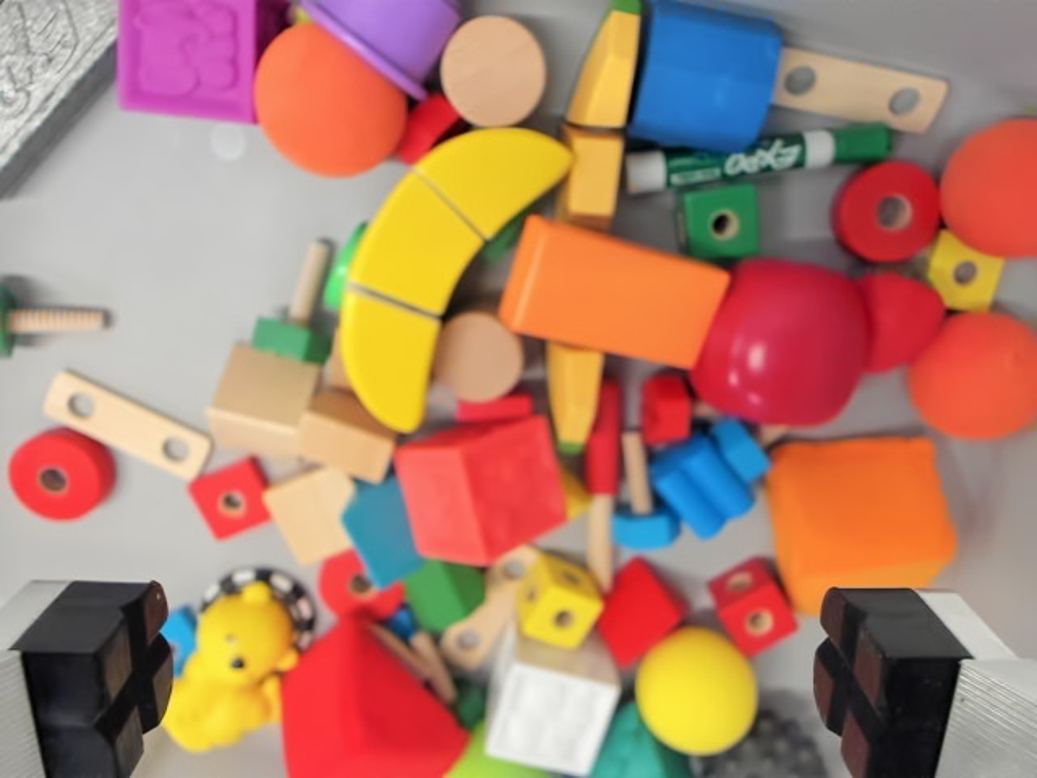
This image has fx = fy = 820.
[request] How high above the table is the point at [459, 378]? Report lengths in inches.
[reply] It's 1.7 inches up.
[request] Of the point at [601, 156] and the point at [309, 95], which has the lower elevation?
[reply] It's the point at [601, 156].
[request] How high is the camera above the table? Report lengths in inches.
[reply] It's 15.7 inches up.
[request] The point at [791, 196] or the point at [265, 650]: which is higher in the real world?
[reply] It's the point at [265, 650].
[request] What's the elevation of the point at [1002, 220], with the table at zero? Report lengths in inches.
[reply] Its height is 1.5 inches.
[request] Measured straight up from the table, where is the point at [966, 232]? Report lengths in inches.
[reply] It's 0.9 inches up.
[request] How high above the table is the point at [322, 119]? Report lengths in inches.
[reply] It's 2.6 inches up.
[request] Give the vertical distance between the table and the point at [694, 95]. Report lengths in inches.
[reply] It's 1.9 inches up.
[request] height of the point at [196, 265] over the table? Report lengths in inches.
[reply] Its height is 0.0 inches.
